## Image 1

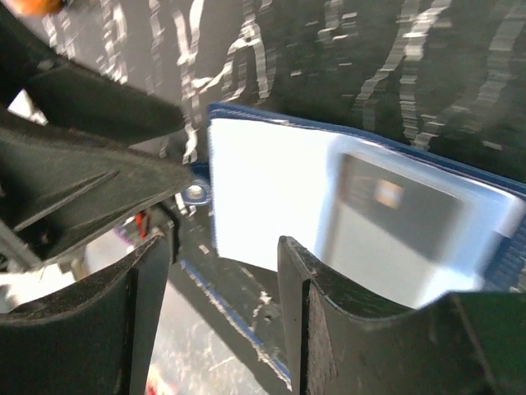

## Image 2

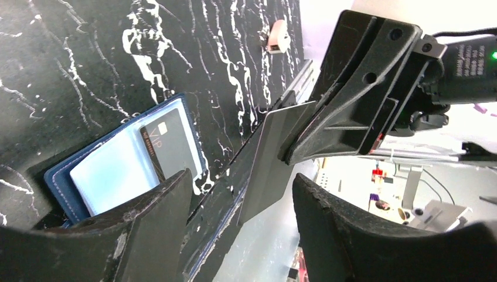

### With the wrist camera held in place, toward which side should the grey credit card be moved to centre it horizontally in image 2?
right

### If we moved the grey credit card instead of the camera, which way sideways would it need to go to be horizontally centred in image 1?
left

